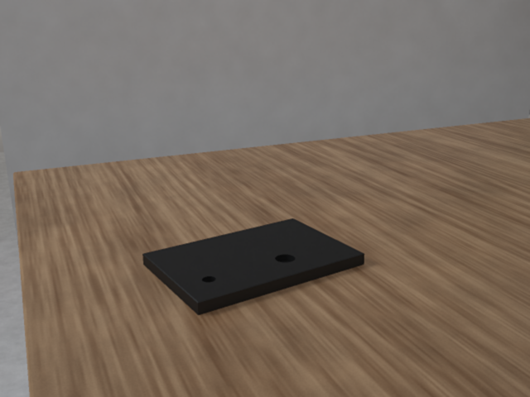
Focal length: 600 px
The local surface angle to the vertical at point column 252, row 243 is 90°.
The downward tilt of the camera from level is 18°.
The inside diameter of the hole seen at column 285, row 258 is 1.4 cm.
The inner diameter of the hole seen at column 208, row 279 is 0.9 cm.
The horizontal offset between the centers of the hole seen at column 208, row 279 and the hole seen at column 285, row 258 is 5.9 cm.
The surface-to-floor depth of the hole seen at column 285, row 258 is 0.5 cm.
